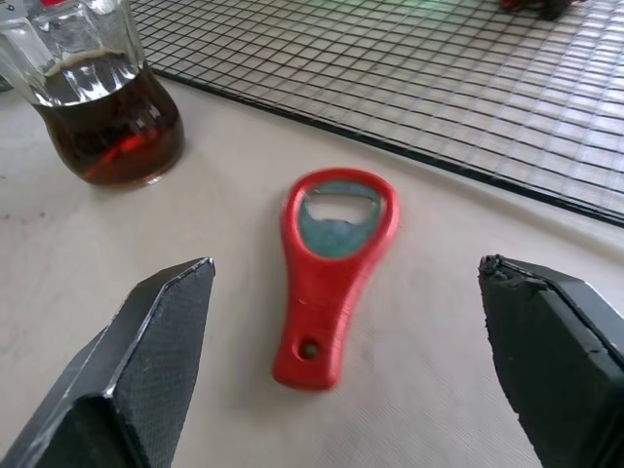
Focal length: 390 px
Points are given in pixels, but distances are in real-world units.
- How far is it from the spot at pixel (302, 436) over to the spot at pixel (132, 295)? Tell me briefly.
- Somewhere around 7 centimeters.
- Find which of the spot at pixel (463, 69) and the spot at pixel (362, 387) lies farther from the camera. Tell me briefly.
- My answer is the spot at pixel (463, 69).
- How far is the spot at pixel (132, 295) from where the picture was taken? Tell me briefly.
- It's roughly 7 centimeters from the lens.
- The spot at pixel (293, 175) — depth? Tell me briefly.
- Roughly 18 centimeters.
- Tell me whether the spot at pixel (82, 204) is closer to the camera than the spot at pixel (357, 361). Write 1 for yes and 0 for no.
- 0
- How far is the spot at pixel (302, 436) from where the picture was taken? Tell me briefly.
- 11 centimeters, roughly.
